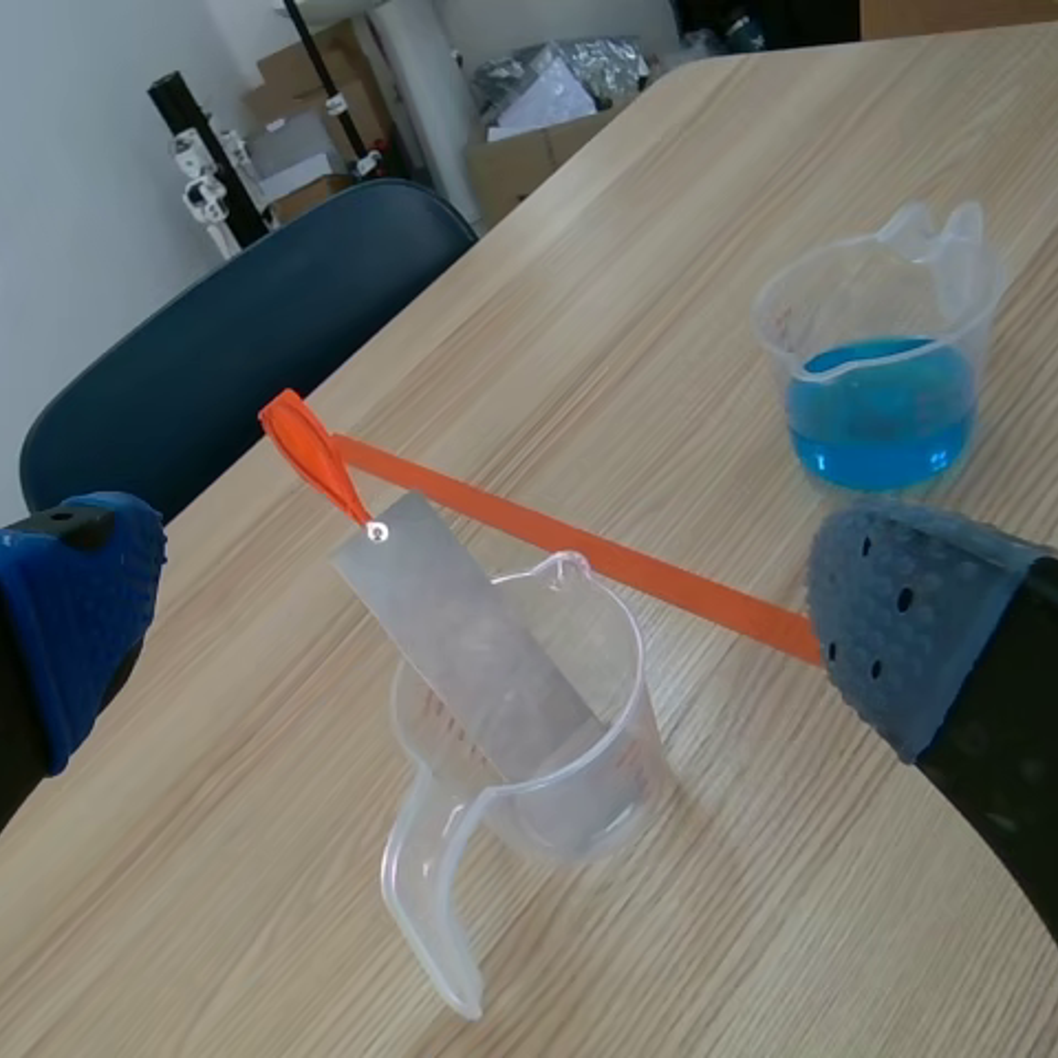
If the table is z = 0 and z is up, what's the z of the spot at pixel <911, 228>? Its height is 81 mm.
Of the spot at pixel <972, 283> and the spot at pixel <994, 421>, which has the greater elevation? The spot at pixel <972, 283> is higher.
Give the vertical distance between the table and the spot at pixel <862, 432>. Its height is 42 mm.
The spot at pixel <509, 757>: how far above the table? Its height is 47 mm.
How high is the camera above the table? The camera is at 323 mm.
